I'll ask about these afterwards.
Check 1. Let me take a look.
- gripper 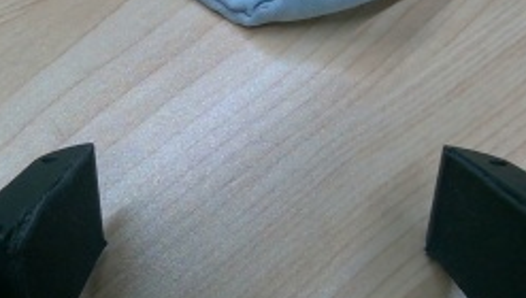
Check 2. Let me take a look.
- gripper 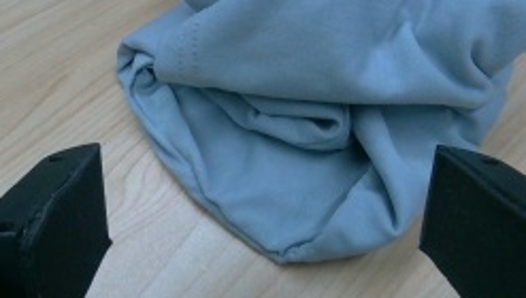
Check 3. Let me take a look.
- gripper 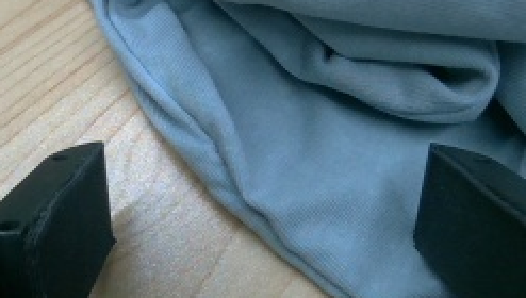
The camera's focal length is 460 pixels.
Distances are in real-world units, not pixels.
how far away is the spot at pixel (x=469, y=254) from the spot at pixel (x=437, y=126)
About 3.3 centimeters
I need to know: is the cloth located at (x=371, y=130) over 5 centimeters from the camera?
Yes
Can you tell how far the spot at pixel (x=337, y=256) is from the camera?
About 9.8 centimeters
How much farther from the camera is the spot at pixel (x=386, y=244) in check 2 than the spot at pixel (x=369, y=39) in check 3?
6.7 centimeters
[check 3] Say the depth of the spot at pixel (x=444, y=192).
About 8.2 centimeters
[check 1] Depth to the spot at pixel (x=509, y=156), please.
About 11.6 centimeters
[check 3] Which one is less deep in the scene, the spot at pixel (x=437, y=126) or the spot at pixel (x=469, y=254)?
The spot at pixel (x=469, y=254)
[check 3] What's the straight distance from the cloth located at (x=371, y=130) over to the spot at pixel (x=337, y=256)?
About 2.8 centimeters
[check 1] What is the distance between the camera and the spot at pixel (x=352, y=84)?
About 12.4 centimeters
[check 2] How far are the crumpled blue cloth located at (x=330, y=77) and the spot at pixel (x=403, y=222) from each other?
About 5.5 centimeters
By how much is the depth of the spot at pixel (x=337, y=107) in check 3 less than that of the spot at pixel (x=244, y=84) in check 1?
2.0 centimeters
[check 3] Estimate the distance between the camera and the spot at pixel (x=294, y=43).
About 10.0 centimeters
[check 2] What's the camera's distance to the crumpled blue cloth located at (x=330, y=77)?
About 16.5 centimeters
